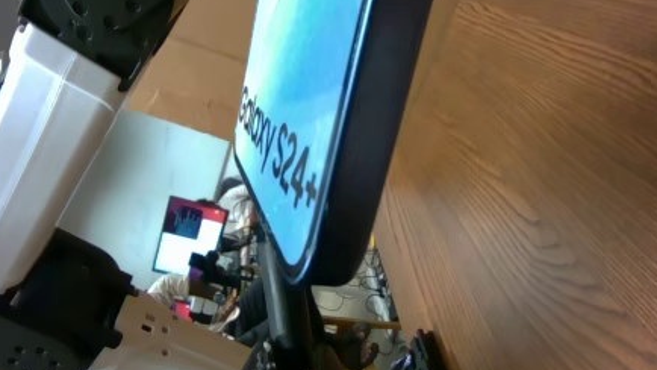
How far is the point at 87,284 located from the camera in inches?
13.17

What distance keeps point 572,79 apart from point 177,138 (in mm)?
3452

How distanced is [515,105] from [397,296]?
0.32 meters

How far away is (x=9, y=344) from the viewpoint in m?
0.31

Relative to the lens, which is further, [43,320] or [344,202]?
[43,320]

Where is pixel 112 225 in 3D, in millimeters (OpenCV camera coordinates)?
(-1629, 303, 3630)

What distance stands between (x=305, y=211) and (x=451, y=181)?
2.036 ft

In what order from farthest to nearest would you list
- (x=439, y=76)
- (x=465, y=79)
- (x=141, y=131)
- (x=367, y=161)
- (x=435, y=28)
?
(x=141, y=131) > (x=435, y=28) > (x=439, y=76) > (x=465, y=79) > (x=367, y=161)

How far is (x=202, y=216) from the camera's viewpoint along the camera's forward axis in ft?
8.91

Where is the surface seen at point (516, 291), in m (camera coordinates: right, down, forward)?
(0.180, 0.102, 0.476)

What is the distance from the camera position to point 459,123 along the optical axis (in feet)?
2.26

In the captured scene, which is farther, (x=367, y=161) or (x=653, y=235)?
(x=653, y=235)

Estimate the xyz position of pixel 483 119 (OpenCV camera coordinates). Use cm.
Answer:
(19.5, -8.3, 62.7)

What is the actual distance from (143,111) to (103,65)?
0.62m

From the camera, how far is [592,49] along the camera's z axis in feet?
1.53

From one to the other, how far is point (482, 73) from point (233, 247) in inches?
81.66

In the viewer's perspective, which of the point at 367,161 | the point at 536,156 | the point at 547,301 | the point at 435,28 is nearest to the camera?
the point at 367,161

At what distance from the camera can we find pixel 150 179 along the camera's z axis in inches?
143.32

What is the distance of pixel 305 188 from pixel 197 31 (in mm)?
827

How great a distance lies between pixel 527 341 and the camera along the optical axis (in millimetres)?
443

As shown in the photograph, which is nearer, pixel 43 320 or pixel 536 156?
pixel 43 320

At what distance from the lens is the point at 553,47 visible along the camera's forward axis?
52.8cm

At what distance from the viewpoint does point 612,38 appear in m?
0.45
